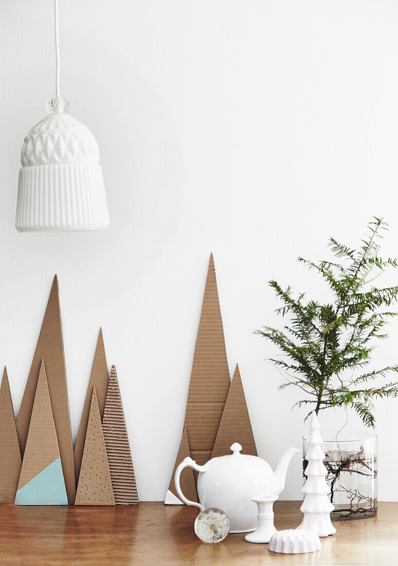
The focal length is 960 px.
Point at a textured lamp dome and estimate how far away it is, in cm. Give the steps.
Position in the image: (60, 177)
Endpoints: (57, 100), (62, 229)
Size in the image = sqrt((62 - 57)**2 + (229 - 100)**2) = 129 px
Physical size ~ 24.6 cm
Depth = focal length * physical size / size in the image = 960 * 24.6 / 129 = 183.1 cm
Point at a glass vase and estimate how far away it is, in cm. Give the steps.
Position in the image: (350, 473)
Endpoints: (342, 430), (358, 518)
Size in the image = sqrt((358 - 342)**2 + (518 - 430)**2) = 89 px
Physical size ~ 17.1 cm
Depth = focal length * physical size / size in the image = 960 * 17.1 / 89 = 184.4 cm
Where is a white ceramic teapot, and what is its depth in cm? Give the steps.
Position in the image: (236, 484)
Endpoints: (177, 492), (285, 479)
Size in the image = sqrt((285 - 177)**2 + (492 - 479)**2) = 109 px
Physical size ~ 20.3 cm
Depth = focal length * physical size / size in the image = 960 * 20.3 / 109 = 178.8 cm
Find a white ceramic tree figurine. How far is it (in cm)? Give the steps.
Position in the image: (317, 485)
Endpoints: (313, 411), (319, 535)
Size in the image = sqrt((319 - 313)**2 + (535 - 411)**2) = 124 px
Physical size ~ 23.0 cm
Depth = focal length * physical size / size in the image = 960 * 23.0 / 124 = 178.1 cm
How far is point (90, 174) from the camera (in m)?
1.833
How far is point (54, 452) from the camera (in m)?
2.006
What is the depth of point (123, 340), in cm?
202.9
